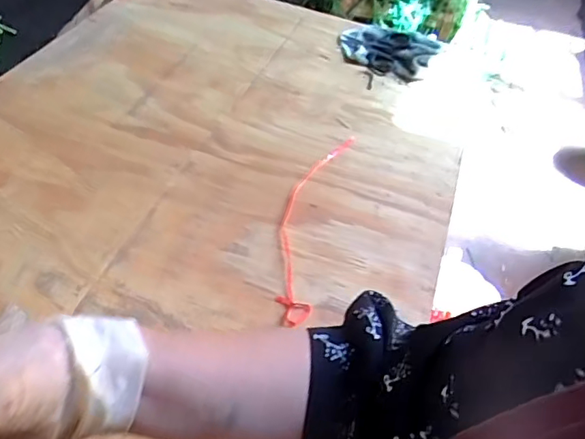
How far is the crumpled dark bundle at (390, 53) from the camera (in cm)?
86.1
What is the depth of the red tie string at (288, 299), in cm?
60.9
